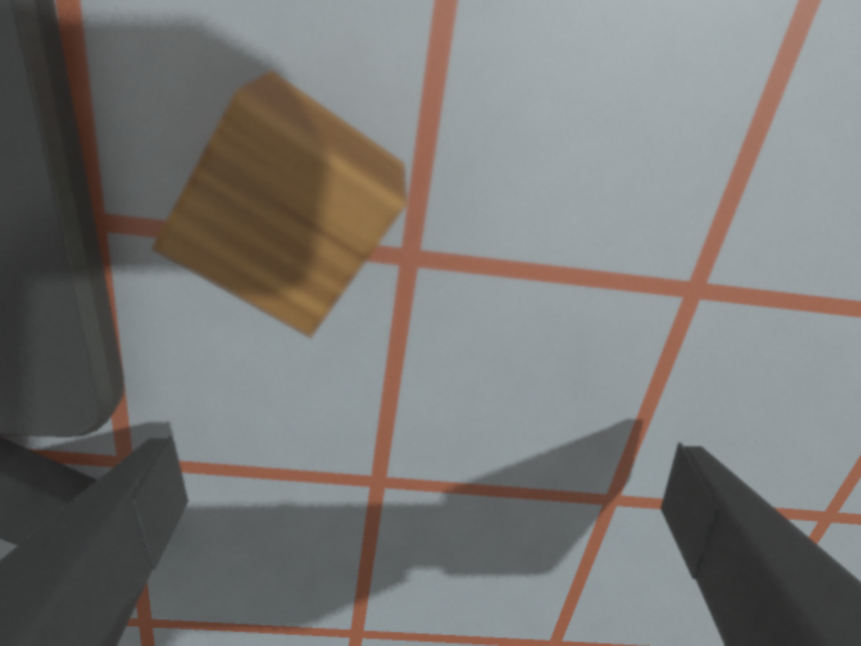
**Report the horizontal and vertical correction that brings the gripper in line with the cube at (283, 204). I need it in inches. Round it.**
left by 1, up by 2

**Tell me which way, left or right, the TCP should go for the surface at (542, 588).**
right

**which way to nudge the arm for the surface at (521, 292), left or right**
right

**What's the camera depth reading for the cube at (283, 204) in inches? Round it. Leave out the unit.**
3

**Gripper needs to go left or right to reach the surface at (828, 147)?**
right

